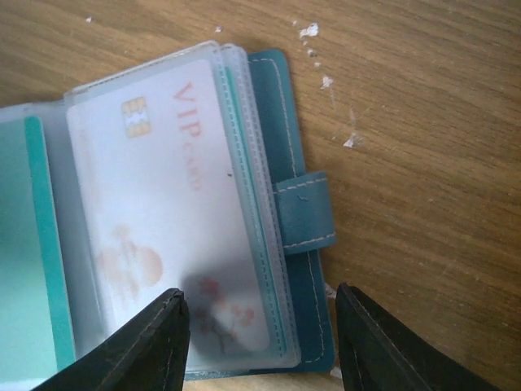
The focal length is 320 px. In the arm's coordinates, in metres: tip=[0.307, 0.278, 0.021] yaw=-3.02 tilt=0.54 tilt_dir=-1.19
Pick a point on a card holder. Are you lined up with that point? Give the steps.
Card holder: at (303, 211)
Going straight down, the gripper lands at: (263, 306)
Offset right in the image ≈ 0.013 m
Offset up in the image ≈ 0.029 m
Image right, in the arm's axes = (cos(yaw), sin(yaw)) = (cos(-3.02), sin(-3.02)) = (-0.993, -0.121)
Image up, in the arm's axes = (-sin(yaw), cos(yaw)) = (0.121, -0.993)
Move = offset right × image right + offset up × image up = 0.013 × (-0.993, -0.121) + 0.029 × (0.121, -0.993) = (-0.009, -0.030) m
New position = tip + move = (0.307, 0.278) + (-0.009, -0.030) = (0.298, 0.248) m
Distance to move = √((-0.009)² + (-0.030)²) = 0.031 m
Lined up (within 0.02 m)? 0.031 ≥ 0.02, so no
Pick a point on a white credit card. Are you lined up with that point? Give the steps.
White credit card: at (163, 204)
Going straight down, the gripper lands at: (263, 306)
Offset right in the image ≈ -0.029 m
Offset up in the image ≈ 0.031 m
Image right, in the arm's axes = (cos(yaw), sin(yaw)) = (cos(-3.02), sin(-3.02)) = (-0.993, -0.121)
Image up, in the arm's axes = (-sin(yaw), cos(yaw)) = (0.121, -0.993)
Move = offset right × image right + offset up × image up = -0.029 × (-0.993, -0.121) + 0.031 × (0.121, -0.993) = (0.033, -0.027) m
New position = tip + move = (0.307, 0.278) + (0.033, -0.027) = (0.340, 0.251) m
Distance to move = √(0.033² + (-0.027)²) = 0.043 m
Lined up (within 0.02 m)? 0.043 ≥ 0.02, so no
